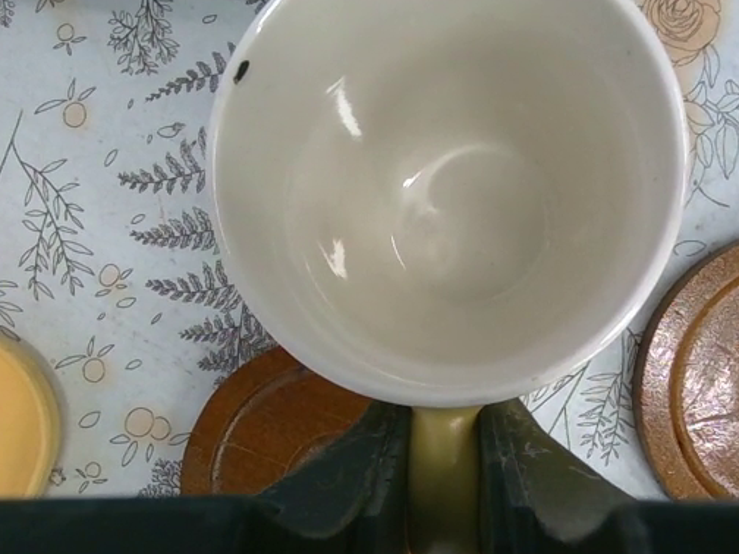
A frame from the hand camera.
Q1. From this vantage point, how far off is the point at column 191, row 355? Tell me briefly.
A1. The point at column 191, row 355 appears at a camera distance of 0.228 m.

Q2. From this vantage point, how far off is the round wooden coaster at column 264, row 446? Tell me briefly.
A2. The round wooden coaster at column 264, row 446 appears at a camera distance of 0.214 m.

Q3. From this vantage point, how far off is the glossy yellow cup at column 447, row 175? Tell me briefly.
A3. The glossy yellow cup at column 447, row 175 appears at a camera distance of 0.139 m.

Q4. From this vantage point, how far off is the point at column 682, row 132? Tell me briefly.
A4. The point at column 682, row 132 appears at a camera distance of 0.095 m.

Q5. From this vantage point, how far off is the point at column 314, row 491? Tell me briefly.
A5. The point at column 314, row 491 appears at a camera distance of 0.078 m.

